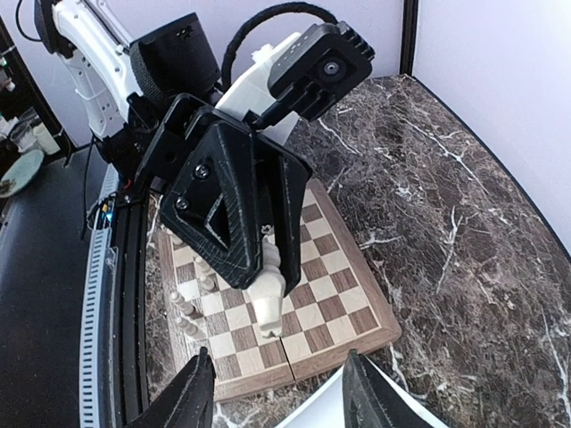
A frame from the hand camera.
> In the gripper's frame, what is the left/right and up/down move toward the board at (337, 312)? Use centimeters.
7.5 to the right, 18.2 down
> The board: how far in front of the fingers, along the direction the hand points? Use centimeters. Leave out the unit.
21.6
